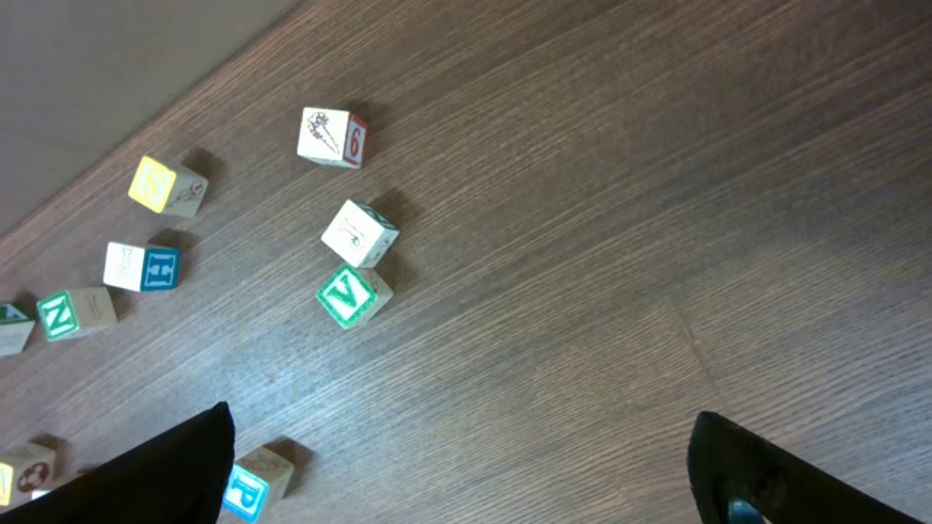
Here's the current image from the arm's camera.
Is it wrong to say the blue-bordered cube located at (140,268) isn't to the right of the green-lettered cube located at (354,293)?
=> no
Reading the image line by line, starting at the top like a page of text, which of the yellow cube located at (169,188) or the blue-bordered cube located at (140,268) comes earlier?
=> the yellow cube
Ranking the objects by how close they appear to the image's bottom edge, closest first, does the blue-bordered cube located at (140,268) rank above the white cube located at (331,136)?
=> yes
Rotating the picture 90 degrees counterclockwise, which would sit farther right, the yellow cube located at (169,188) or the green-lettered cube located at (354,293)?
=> the green-lettered cube
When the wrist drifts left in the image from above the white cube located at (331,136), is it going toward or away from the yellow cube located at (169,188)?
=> toward
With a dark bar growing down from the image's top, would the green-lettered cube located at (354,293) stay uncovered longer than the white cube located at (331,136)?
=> yes
